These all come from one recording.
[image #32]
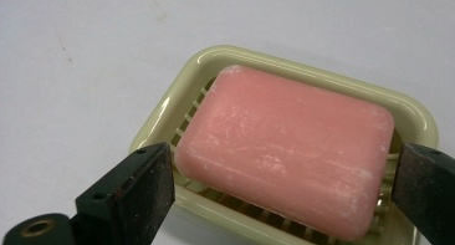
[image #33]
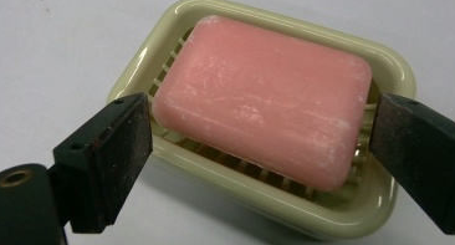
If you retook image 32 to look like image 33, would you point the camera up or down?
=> down
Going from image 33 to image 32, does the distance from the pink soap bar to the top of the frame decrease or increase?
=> increase
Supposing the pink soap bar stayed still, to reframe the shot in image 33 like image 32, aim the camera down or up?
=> up
